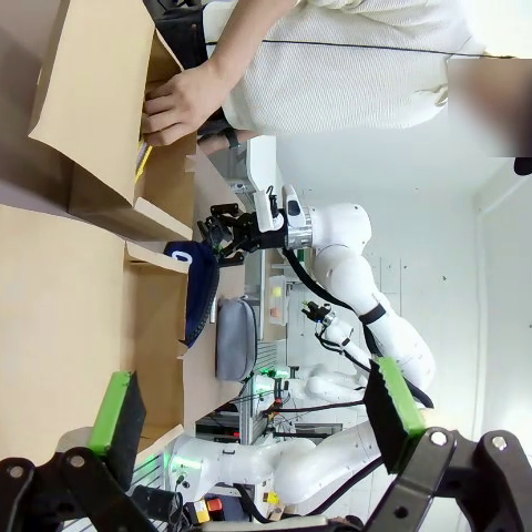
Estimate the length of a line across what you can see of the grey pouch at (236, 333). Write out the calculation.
Actual span ≈ 20.9 cm
Endpoints: (236, 298), (236, 380)
Span in pixels = 380 - 298 = 82 px
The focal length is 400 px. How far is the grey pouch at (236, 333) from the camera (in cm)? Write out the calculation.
Distance from the camera = focal length * actual span / span in pixels = 400 * 20.9 / 82 = 102.0 cm
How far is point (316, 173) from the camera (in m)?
3.299
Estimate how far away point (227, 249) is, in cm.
80.1
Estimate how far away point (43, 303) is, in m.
0.282
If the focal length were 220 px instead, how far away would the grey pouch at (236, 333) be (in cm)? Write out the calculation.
Distance from the camera = focal length * actual span / span in pixels = 220 * 20.9 / 82 = 56.1 cm
